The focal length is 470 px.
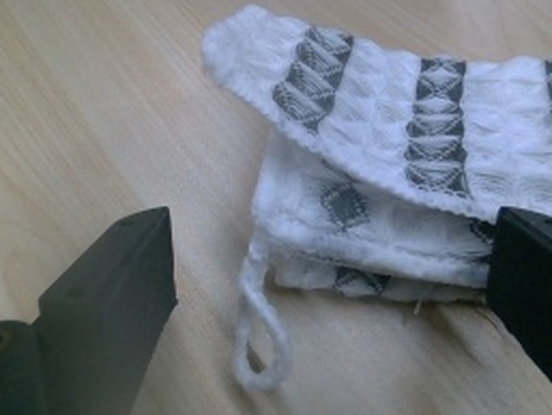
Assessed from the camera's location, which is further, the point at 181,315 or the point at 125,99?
the point at 125,99

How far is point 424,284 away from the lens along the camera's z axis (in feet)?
0.367

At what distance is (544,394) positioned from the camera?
0.356ft

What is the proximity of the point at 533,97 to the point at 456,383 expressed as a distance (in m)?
0.078

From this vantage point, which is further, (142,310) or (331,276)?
(331,276)

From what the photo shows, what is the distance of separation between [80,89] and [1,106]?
0.080 feet

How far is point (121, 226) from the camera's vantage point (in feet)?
0.267

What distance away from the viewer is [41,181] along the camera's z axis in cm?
13.4

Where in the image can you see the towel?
(499, 112)

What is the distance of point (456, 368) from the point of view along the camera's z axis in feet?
0.364

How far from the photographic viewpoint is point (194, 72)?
0.155 meters

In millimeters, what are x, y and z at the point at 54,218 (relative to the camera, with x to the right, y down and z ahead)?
(-60, 3, 129)

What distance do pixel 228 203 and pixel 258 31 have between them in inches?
1.83

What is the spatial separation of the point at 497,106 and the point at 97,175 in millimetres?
114

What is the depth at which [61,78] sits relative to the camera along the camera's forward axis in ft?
0.503

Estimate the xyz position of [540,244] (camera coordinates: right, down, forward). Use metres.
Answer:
(0.043, 0.006, 0.075)

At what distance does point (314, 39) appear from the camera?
12.2cm

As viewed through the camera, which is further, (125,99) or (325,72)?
(125,99)
